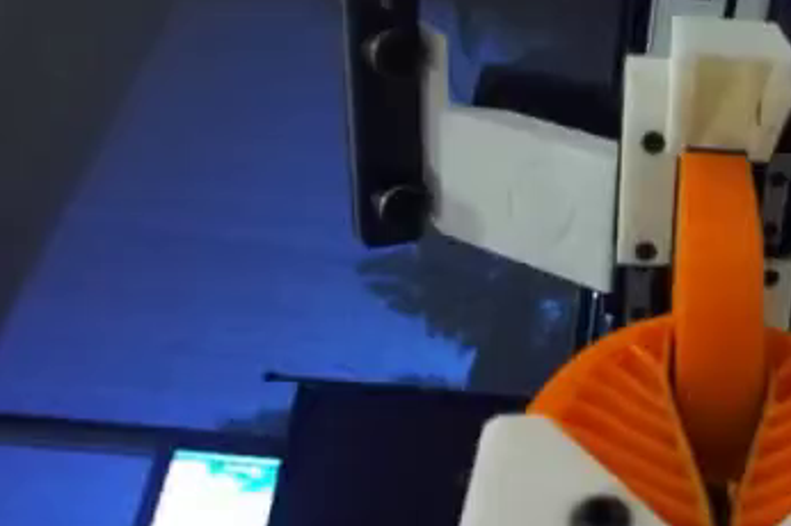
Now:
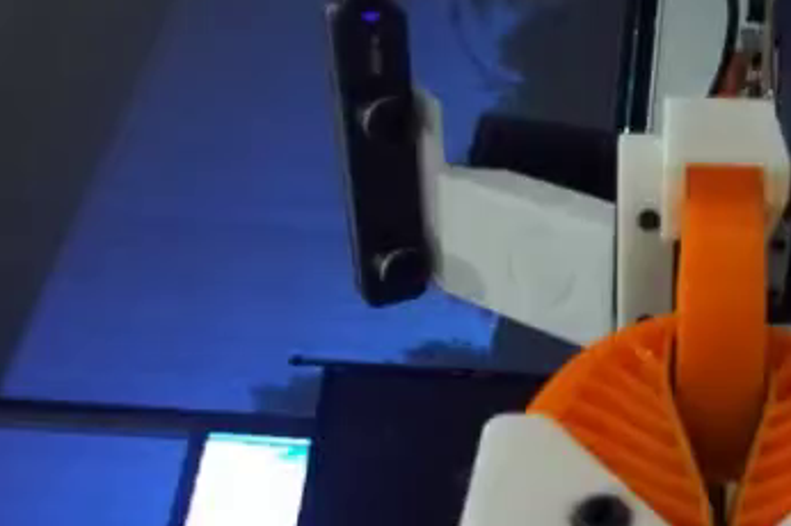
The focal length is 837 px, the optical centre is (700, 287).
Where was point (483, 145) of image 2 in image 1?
[486, 89]
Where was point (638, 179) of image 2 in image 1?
[644, 102]
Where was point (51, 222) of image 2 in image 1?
[26, 232]
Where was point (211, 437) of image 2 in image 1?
[177, 456]
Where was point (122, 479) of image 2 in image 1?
[83, 495]
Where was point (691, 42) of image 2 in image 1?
hidden
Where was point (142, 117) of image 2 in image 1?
[126, 130]
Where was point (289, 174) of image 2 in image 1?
[272, 191]
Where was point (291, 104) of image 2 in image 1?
[278, 121]
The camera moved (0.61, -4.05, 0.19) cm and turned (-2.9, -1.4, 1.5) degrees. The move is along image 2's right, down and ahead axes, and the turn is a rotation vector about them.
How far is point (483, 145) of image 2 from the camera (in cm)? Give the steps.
In image 1: (486, 89)
Lens distortion: small
With the camera's turn undone = (486, 89) rotated by (2.9, 1.4, -1.5) degrees = (499, 51)
Disparity in y = 51 - 145 = -94 px
Pixels from centre = 51 - 287 = -236 px
Depth = (focal length · move down - pixels from centre · move ahead) / disparity = (837 · (-4.05) - (-236) · 0.19) / (-94) = (-3389.85 - (-44.84)) / (-94) = -3345.01 / (-94) = 35.6 cm
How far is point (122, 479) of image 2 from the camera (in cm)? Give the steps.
In image 1: (83, 495)
Lens distortion: small
With the camera's turn undone = (83, 495) rotated by (2.9, 1.4, -1.5) degrees = (126, 463)
Disparity in y = 463 - 479 = -16 px
Pixels from centre = 463 - 287 = 176 px
Depth = (focal length · move down - pixels from centre · move ahead) / disparity = (837 · (-4.05) - 176 · 0.19) / (-16) = (-3389.85 - 33.44) / (-16) = -3423.29 / (-16) = 214.0 cm
